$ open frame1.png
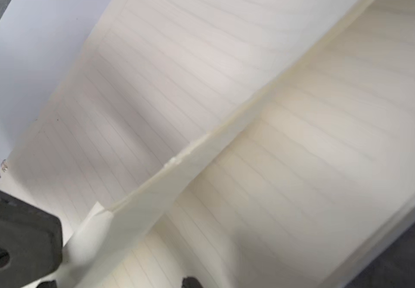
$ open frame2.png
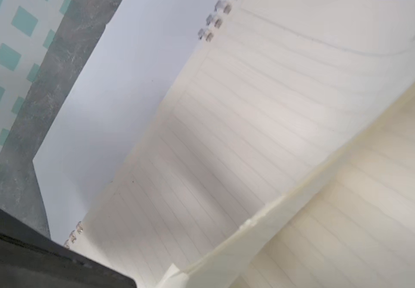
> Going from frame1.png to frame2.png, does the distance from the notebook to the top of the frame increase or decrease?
increase
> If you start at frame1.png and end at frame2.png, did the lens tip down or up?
up
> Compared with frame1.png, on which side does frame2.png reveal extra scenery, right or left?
left
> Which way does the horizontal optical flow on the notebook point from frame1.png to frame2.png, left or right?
right
